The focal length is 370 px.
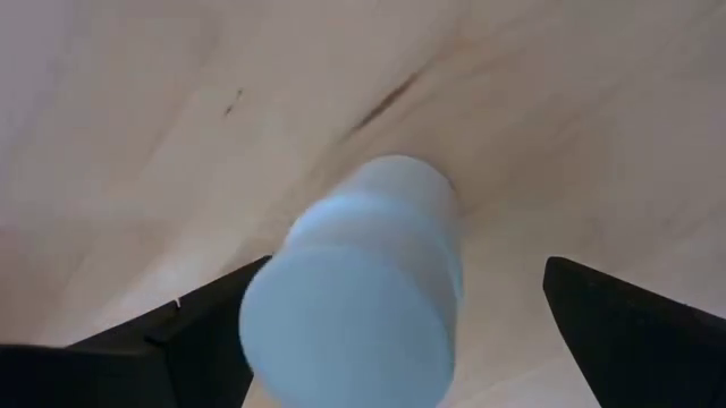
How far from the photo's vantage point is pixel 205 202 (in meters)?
0.142

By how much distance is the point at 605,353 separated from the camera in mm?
80

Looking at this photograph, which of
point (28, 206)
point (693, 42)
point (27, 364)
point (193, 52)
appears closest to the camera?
point (27, 364)

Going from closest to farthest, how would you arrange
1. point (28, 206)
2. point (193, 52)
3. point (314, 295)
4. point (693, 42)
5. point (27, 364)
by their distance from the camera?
point (27, 364), point (314, 295), point (693, 42), point (193, 52), point (28, 206)

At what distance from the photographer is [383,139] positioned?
120 mm

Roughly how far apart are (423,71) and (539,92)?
1.35 inches

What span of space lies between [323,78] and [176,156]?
0.066m

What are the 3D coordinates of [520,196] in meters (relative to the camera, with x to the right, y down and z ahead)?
(0.049, -0.004, 0.117)

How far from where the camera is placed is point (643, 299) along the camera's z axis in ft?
0.243

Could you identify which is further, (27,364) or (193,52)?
(193,52)

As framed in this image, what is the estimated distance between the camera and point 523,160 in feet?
0.371

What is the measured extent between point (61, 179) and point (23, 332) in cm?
9.7

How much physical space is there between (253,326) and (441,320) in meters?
0.034

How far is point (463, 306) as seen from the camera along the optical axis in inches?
5.20

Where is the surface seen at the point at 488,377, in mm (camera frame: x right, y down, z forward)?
(46, 65, 139)

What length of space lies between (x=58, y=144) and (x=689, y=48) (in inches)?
8.60

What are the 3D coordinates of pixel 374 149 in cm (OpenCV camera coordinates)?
(0.3, -2.0, 12.2)

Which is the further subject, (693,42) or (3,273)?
(3,273)

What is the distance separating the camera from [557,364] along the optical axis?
0.131m

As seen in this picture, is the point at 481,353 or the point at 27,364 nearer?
the point at 27,364

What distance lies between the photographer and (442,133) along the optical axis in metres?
0.116

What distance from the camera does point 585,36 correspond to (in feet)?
0.329

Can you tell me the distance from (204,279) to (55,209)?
0.075 metres
